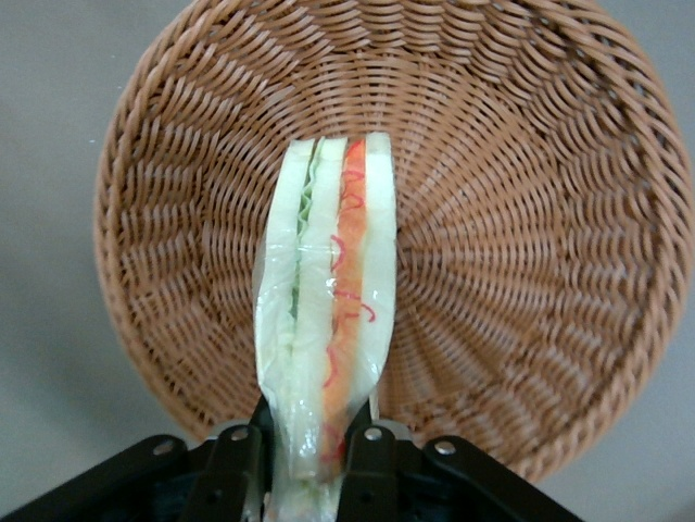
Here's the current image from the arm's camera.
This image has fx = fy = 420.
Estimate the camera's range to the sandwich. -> 5.5 inches
